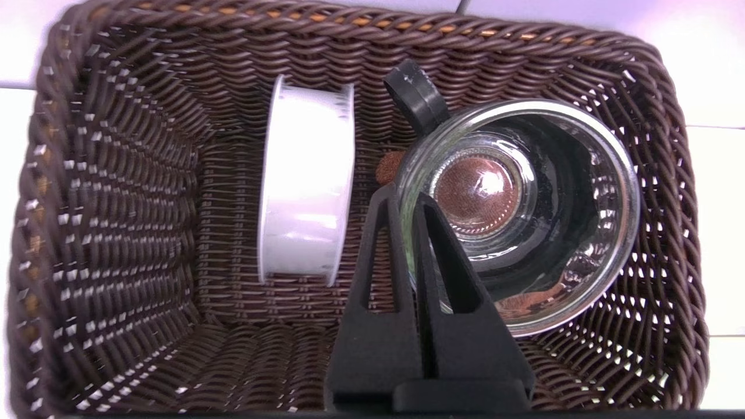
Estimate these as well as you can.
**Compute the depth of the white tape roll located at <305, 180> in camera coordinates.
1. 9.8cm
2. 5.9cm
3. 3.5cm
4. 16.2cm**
4

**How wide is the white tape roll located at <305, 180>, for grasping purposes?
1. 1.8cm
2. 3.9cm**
2

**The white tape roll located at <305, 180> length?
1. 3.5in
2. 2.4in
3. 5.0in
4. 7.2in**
1

